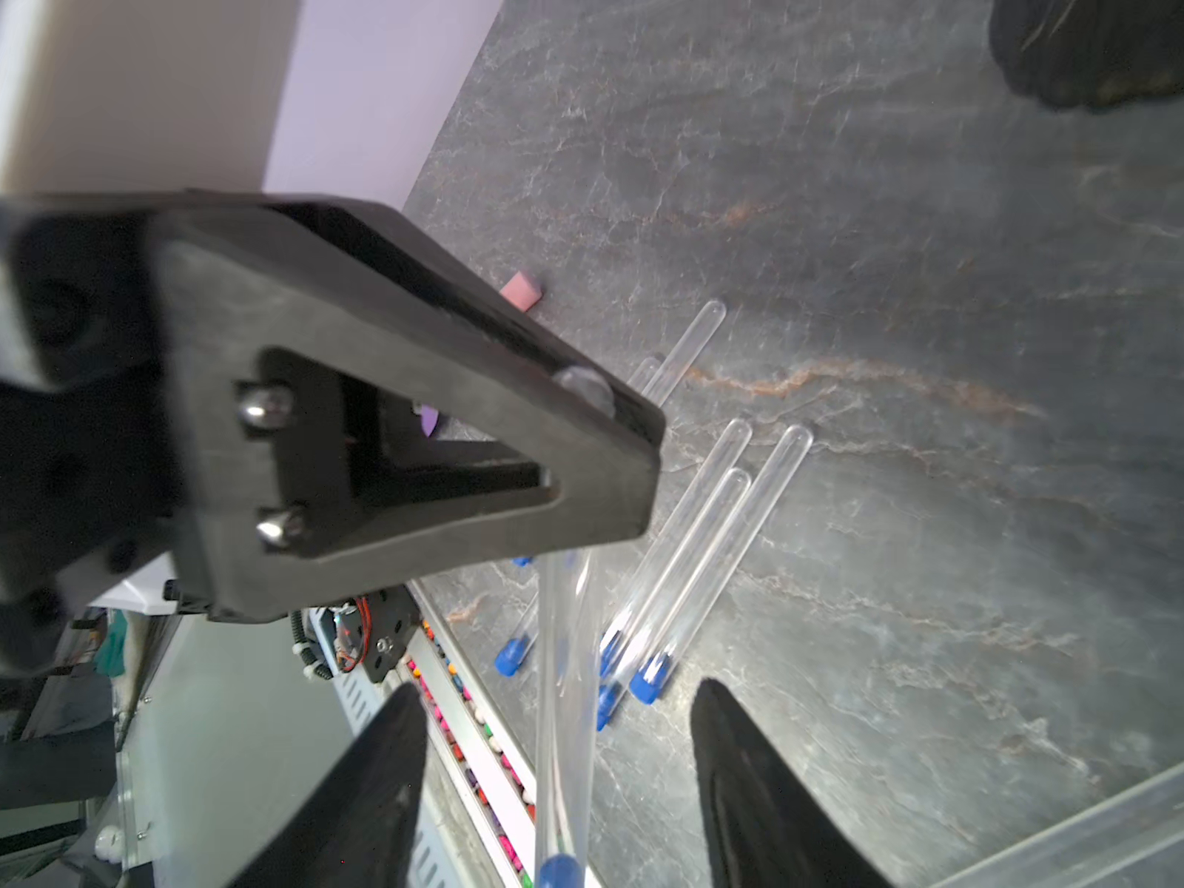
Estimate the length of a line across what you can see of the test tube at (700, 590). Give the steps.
Physical span ≈ 16.1 cm
Opposite edges: (636, 696), (802, 426)
Apparent span = √((802 - 636)² + (696 - 426)²) = 317 px
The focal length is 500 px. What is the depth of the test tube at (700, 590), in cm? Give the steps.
Depth = focal length · physical span / apparent span = 500 · 16.1 / 317 = 25.4 cm
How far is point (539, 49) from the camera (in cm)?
48.8
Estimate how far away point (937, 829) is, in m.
0.198
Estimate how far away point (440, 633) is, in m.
0.391
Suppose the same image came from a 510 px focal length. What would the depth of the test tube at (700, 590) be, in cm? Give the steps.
Depth = focal length · physical span / apparent span = 510 · 16.1 / 317 = 25.9 cm
